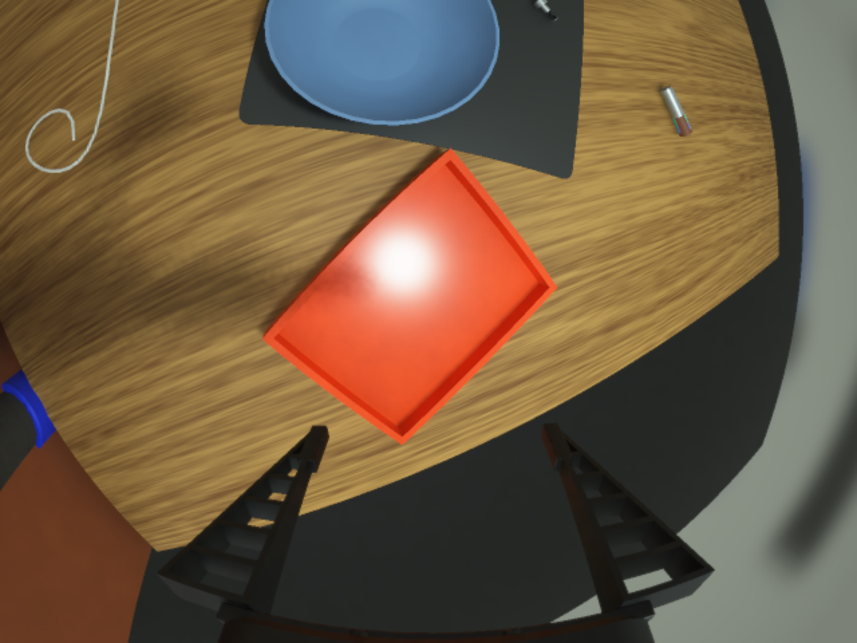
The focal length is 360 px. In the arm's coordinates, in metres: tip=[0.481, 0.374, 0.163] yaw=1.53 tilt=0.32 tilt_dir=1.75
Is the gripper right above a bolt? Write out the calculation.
Bolt: at (545, 8)
Spot straight below the gripper: (371, 315)
Offset right in the image ≈ 0.181 m
Offset up in the image ≈ 0.316 m
Image right, in the arm's axes = (cos(yaw), sin(yaw)) = (cos(1.53), sin(1.53)) = (0.041, 0.999)
Image up, in the arm's axes = (-sin(yaw), cos(yaw)) = (-0.999, 0.041)
Move = offset right * image right + offset up * image up = 0.181 * (0.041, 0.999) + 0.316 * (-0.999, 0.041) = (-0.308, 0.194) m
Target = tip + move = (0.481, 0.374) + (-0.308, 0.194) = (0.173, 0.568) m
Length of the move = sqrt((-0.308)^2 + 0.194^2) = 0.364 m
Lined up (within 0.02 m)? 0.364 >= 0.02, so no
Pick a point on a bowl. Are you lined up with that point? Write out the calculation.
Bowl: at (383, 55)
Spot straight below the gripper: (371, 315)
Offset right in the image ≈ 0.016 m
Offset up in the image ≈ 0.230 m
Image right, in the arm's axes = (cos(yaw), sin(yaw)) = (cos(1.53), sin(1.53)) = (0.041, 0.999)
Image up, in the arm's axes = (-sin(yaw), cos(yaw)) = (-0.999, 0.041)
Move = offset right * image right + offset up * image up = 0.016 * (0.041, 0.999) + 0.230 * (-0.999, 0.041) = (-0.229, 0.025) m
Target = tip + move = (0.481, 0.374) + (-0.229, 0.025) = (0.252, 0.399) m
Length of the move = sqrt((-0.229)^2 + 0.025^2) = 0.230 m
Lined up (within 0.02 m)? 0.230 >= 0.02, so no
